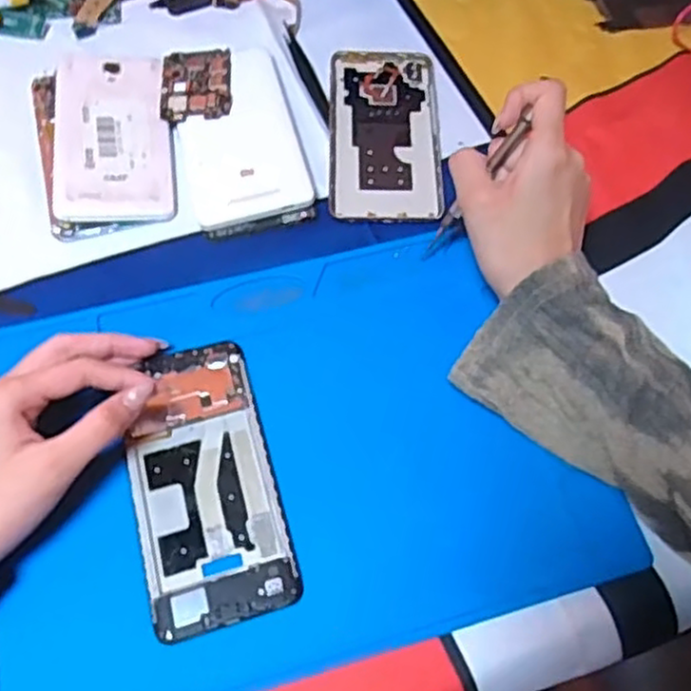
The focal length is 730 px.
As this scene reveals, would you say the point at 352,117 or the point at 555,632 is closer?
the point at 555,632

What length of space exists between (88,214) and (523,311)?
0.892 ft

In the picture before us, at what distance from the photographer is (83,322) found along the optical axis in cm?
44.2

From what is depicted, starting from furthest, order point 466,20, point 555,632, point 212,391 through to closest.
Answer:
point 466,20
point 212,391
point 555,632

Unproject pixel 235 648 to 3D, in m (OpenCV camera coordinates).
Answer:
(-0.052, 0.143, 0.347)

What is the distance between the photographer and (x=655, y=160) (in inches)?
19.13

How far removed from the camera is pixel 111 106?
1.658 feet

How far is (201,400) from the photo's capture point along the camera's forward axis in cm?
40.4

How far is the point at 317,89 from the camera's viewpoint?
1.709ft

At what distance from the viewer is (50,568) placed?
371 mm

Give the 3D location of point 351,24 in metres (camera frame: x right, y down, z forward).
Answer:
(0.005, -0.244, 0.558)

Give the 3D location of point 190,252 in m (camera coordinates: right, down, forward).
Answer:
(-0.096, -0.058, 0.464)

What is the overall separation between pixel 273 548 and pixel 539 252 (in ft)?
0.680

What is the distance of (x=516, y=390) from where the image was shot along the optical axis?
387 mm

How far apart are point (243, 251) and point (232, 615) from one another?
21.8cm

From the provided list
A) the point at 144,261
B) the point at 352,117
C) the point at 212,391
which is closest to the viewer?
the point at 212,391

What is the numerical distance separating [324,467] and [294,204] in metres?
0.173

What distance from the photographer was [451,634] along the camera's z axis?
34.8 centimetres

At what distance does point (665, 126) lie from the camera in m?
0.500

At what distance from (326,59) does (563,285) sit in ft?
0.879

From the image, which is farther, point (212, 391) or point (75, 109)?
point (75, 109)

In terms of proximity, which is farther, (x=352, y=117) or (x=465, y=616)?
(x=352, y=117)

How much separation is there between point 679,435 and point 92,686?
0.990 feet
